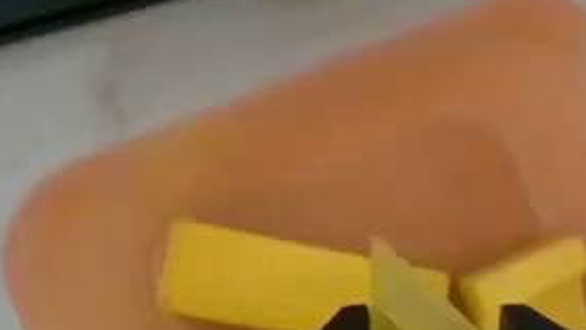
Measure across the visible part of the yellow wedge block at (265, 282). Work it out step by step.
True size ≈ 2.4 cm
Endpoints: (256, 328), (274, 238)
Apparent size = √((274 − 256)² + (328 − 238)²) = 92 px
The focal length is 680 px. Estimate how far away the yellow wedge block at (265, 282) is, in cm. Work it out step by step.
Depth = focal length × true size ÷ apparent size = 680 × 2.4 ÷ 92 = 17.7 cm
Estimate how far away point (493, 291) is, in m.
0.168
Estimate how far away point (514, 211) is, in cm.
19.8
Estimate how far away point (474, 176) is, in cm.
19.8
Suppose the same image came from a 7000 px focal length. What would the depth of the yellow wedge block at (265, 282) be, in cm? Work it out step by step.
Depth = focal length × true size ÷ apparent size = 7000 × 2.4 ÷ 92 = 182.6 cm
